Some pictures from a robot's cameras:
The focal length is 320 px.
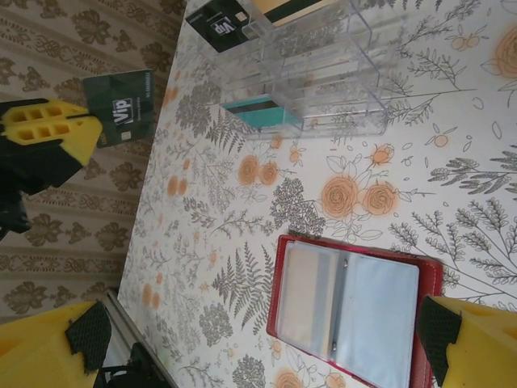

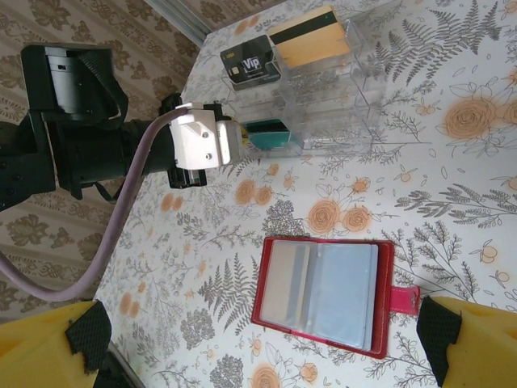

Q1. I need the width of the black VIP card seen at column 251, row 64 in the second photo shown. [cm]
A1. 5.5

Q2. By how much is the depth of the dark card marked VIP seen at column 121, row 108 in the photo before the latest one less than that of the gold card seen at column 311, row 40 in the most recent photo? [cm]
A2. 7.4

